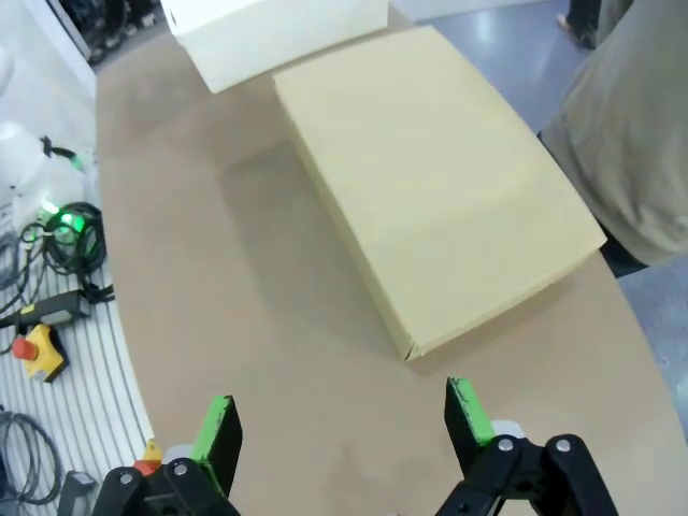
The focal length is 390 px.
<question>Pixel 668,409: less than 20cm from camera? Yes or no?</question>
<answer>No.</answer>
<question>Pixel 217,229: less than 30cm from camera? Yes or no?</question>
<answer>No.</answer>
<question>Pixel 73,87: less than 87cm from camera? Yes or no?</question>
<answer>No.</answer>
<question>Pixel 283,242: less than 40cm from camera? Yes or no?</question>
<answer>No.</answer>
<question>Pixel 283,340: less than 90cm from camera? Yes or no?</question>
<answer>Yes.</answer>
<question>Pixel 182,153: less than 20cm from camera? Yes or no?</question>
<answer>No.</answer>
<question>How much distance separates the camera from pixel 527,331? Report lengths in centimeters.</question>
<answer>40.7cm.</answer>
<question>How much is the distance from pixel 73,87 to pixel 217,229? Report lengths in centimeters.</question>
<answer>162.3cm.</answer>
